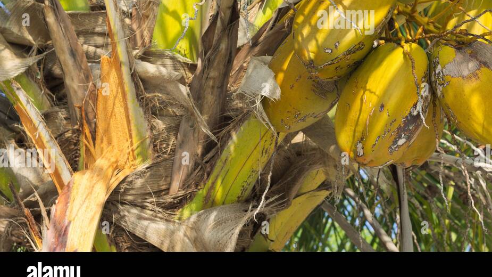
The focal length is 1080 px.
the yellow coconut at [384, 104] width, estimated - 0.5 ft
the yellow coconut at [384, 104] depth value - 6.6 ft
the yellow coconut at [384, 104] real-world length - 0.8 ft
camera range to the coconut bunch - 6.6 ft
the coconut with brown patch at [484, 94] depth value - 6.7 ft
